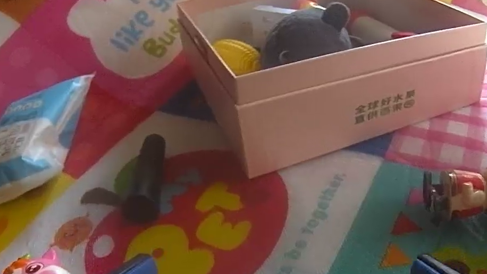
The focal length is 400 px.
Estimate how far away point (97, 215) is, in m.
0.236
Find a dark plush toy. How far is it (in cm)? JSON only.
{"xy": [305, 34], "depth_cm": 26.3}
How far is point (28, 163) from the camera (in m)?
0.236
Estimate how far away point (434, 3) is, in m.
0.299
